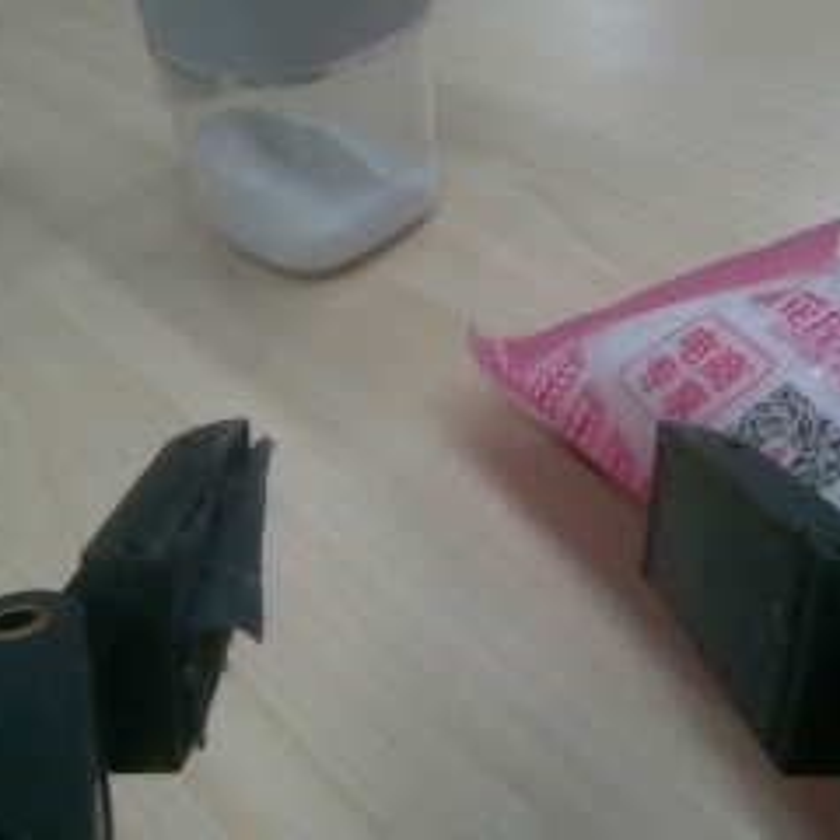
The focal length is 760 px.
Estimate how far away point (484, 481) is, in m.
0.191
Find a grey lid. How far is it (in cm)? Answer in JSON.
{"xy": [250, 40], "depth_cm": 19.0}
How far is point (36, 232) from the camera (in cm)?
28.4
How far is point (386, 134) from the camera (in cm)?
23.0
